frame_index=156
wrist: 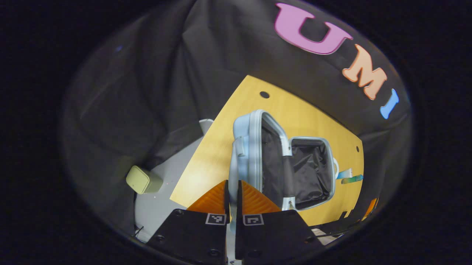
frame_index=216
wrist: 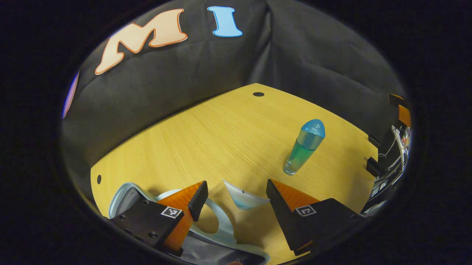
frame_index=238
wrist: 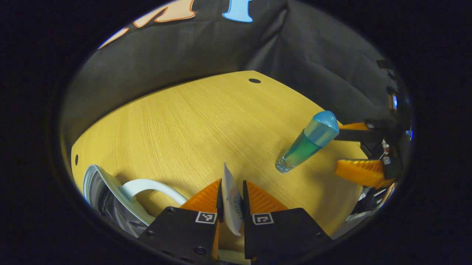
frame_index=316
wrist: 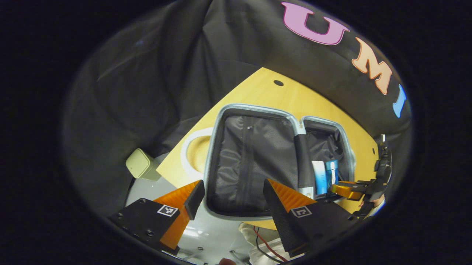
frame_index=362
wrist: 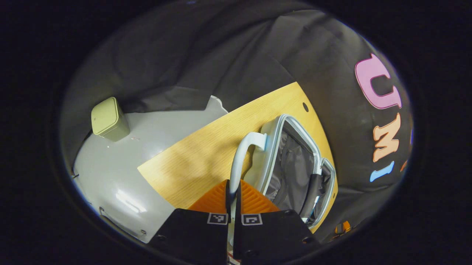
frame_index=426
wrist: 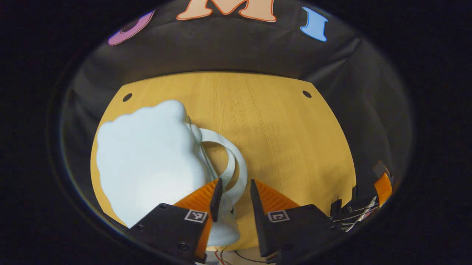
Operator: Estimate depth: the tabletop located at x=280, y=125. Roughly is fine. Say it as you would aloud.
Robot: three hundred fifty-eight millimetres
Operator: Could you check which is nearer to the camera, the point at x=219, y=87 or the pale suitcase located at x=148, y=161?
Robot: the pale suitcase located at x=148, y=161
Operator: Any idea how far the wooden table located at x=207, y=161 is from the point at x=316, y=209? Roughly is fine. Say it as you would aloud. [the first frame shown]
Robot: five hundred twenty-four millimetres
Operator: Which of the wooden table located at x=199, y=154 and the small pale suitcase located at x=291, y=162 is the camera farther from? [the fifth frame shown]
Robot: the small pale suitcase
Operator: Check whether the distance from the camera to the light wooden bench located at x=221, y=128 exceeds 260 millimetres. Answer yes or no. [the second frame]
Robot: yes
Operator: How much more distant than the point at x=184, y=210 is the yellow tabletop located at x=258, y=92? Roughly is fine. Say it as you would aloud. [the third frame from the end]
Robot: three hundred eighty-three millimetres
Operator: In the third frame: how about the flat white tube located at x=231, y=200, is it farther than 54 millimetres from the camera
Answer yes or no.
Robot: yes
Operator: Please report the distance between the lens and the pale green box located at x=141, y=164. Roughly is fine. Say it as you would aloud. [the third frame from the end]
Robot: six hundred millimetres
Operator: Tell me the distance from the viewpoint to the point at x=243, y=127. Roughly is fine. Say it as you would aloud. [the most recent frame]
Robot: three hundred thirty-seven millimetres
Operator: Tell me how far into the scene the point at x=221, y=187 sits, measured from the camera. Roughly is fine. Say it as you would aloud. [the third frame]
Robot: one hundred fourteen millimetres
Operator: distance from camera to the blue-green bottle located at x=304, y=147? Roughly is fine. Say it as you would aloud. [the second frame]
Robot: one hundred fifty-five millimetres
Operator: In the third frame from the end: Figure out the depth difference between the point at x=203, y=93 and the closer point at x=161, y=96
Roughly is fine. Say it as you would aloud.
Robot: two hundred eighty-two millimetres
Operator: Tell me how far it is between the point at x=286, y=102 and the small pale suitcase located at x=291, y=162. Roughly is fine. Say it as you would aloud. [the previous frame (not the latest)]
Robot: two hundred sixty-four millimetres
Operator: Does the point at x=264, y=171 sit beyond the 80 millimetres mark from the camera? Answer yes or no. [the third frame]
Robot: yes
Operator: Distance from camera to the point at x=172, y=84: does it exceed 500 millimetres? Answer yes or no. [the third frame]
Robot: no
